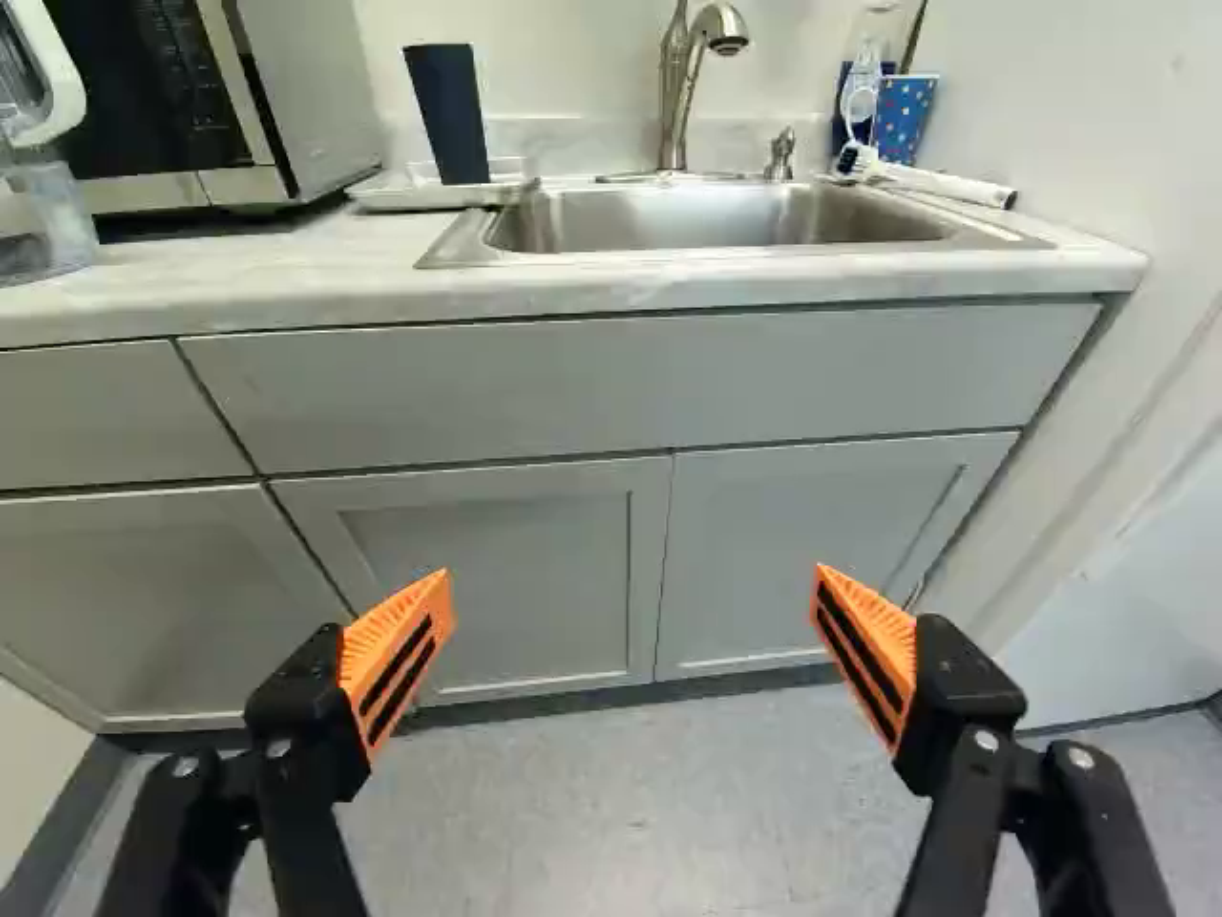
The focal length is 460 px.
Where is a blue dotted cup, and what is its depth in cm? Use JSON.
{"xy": [905, 121], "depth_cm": 74.1}
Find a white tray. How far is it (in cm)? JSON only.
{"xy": [401, 193], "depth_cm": 56.8}
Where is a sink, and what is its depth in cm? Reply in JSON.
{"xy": [688, 222], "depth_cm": 77.3}
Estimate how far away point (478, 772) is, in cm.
81.3
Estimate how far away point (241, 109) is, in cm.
42.3
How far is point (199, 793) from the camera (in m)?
0.096
